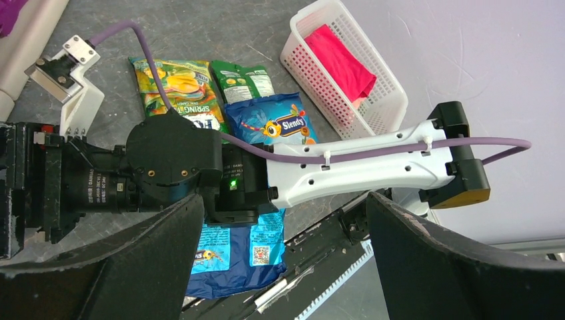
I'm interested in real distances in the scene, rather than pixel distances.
(1) how far apart the spot at <406, 288> and the spot at <462, 169>
Solution: The spot at <406, 288> and the spot at <462, 169> are 20.5 centimetres apart.
(2) Find the distance between the spot at <3, 167> and the camera.
Solution: The spot at <3, 167> lies at roughly 21.3 centimetres from the camera.
(3) which one closer to camera, the spot at <462, 169> or the spot at <406, 288>?
Solution: In this photo, of the spot at <462, 169> and the spot at <406, 288>, the one closer to the camera is the spot at <406, 288>.
(4) The spot at <266, 147> closer than 10 centimetres to the lens? Yes or no?
Solution: No.
